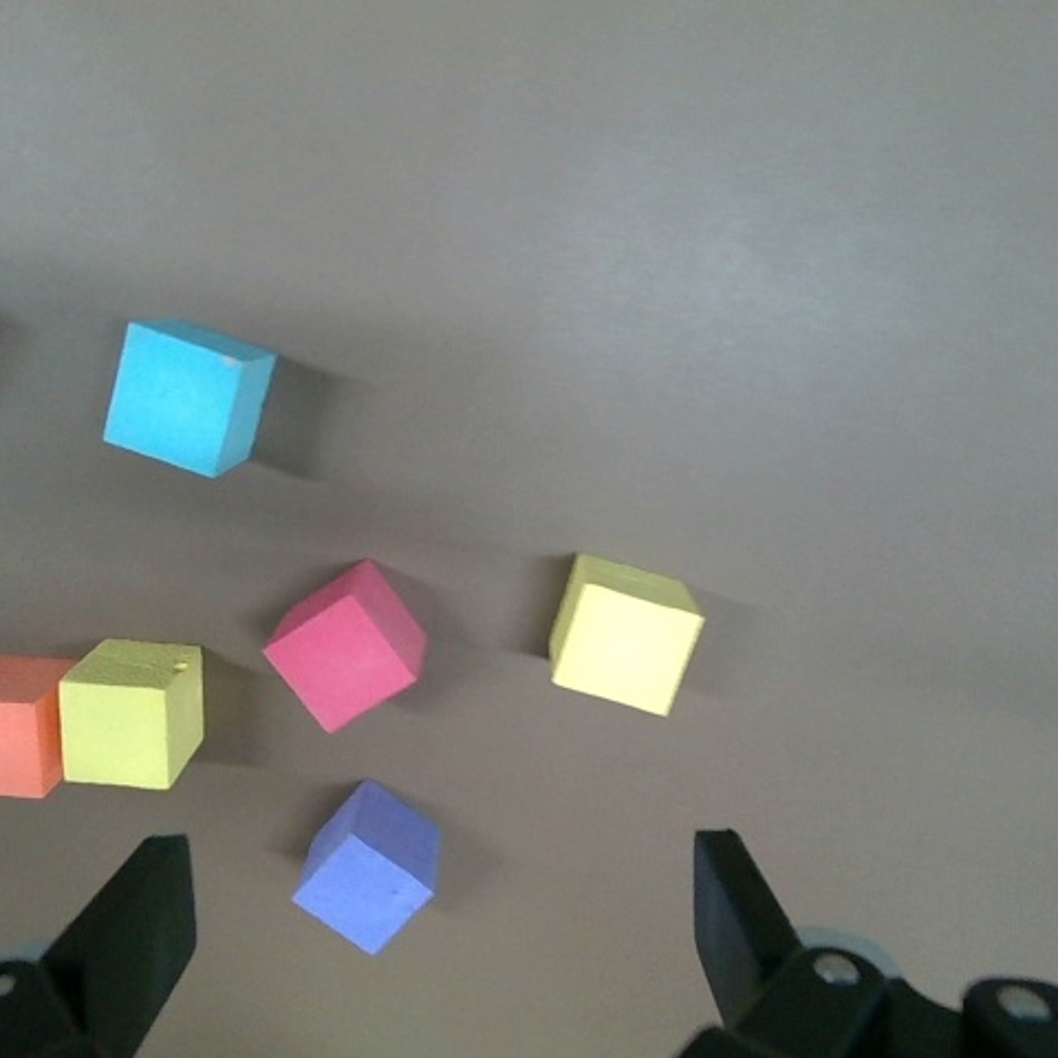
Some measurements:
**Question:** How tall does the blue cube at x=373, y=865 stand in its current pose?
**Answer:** Its top is 6.0 cm up.

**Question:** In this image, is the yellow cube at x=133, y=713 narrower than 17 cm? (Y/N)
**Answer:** Y

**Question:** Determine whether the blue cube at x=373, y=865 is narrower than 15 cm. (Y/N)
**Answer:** Y

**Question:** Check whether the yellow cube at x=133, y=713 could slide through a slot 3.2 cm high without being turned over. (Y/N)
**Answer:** N

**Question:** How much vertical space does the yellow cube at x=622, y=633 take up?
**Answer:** It stands 5.7 cm high.

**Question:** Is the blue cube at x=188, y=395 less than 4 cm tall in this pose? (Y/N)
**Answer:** N

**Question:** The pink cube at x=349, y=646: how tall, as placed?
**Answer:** It's 5.9 cm tall.

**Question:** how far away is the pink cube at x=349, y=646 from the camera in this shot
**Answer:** It's roughly 44.7 cm from the lens.

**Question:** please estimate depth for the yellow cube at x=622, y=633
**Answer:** It's roughly 44.4 cm from the lens.

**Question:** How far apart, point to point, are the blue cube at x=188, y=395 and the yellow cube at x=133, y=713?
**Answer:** I get 17.7 cm.

